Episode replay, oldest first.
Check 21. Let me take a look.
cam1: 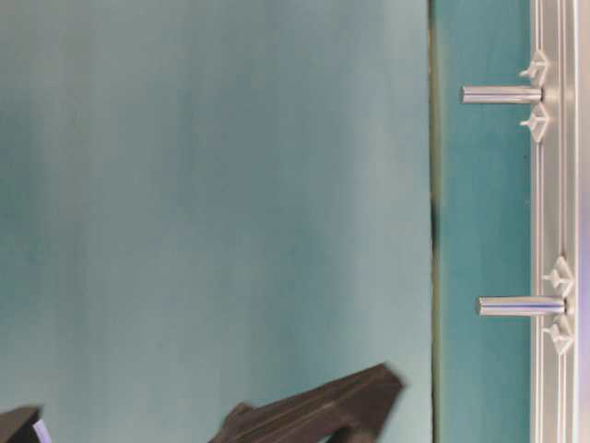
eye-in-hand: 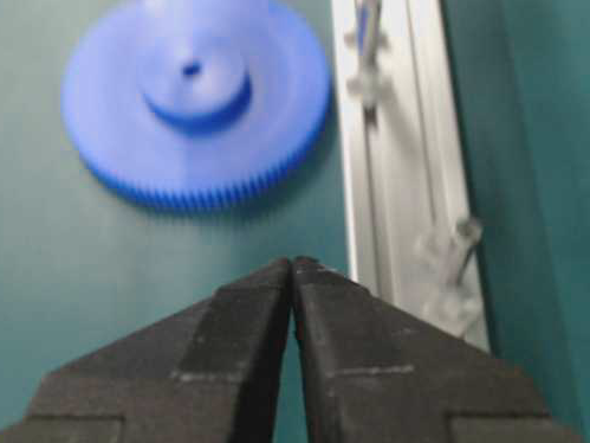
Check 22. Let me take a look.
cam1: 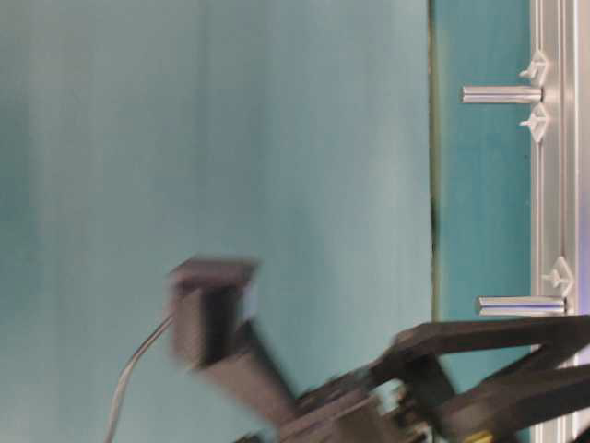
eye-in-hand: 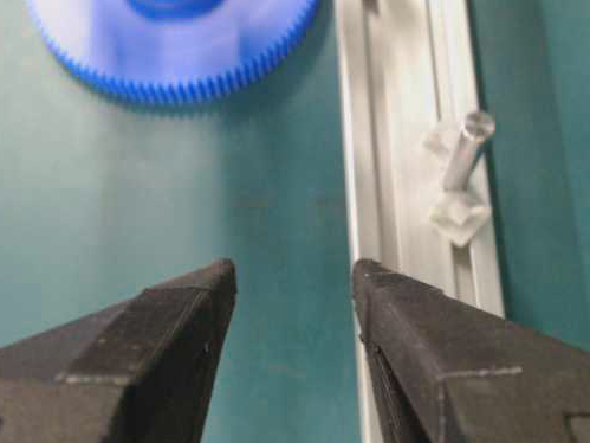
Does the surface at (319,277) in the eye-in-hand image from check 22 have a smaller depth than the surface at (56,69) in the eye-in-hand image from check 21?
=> Yep
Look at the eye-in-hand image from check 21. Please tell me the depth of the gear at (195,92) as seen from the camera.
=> Approx. 42.6 centimeters
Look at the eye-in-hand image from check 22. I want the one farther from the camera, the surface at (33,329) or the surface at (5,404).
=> The surface at (33,329)
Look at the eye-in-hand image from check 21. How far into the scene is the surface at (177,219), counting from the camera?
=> Approx. 40.7 centimeters
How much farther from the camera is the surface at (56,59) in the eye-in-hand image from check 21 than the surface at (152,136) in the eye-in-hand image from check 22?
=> 9.6 centimeters
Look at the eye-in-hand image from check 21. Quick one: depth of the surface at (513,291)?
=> Approx. 38.2 centimeters
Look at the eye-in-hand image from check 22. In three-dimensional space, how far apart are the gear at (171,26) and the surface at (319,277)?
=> Approx. 14.7 centimeters
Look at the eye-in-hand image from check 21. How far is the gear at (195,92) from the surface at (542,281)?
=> Approx. 21.0 centimeters
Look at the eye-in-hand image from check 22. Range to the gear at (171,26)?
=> Approx. 38.2 centimeters
